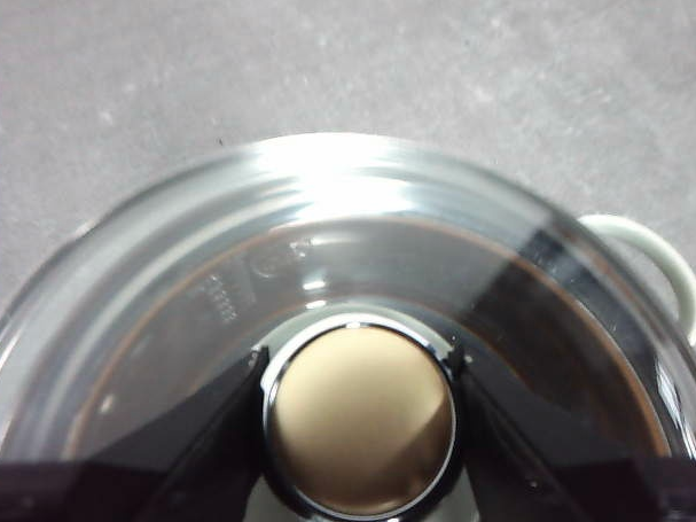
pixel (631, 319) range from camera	16.1 cm
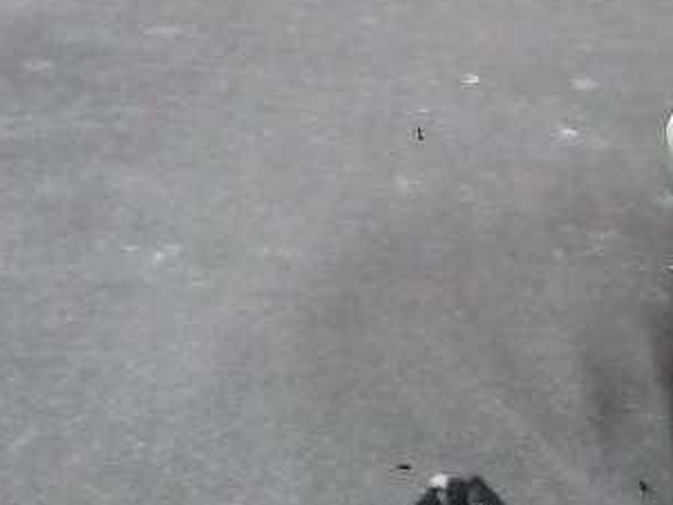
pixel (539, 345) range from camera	35.4 cm
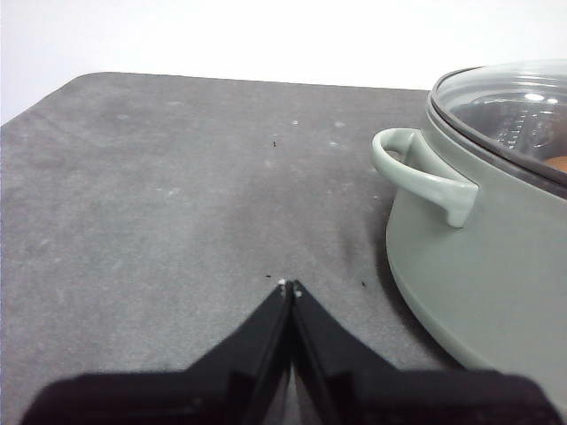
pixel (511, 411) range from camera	5.1 cm
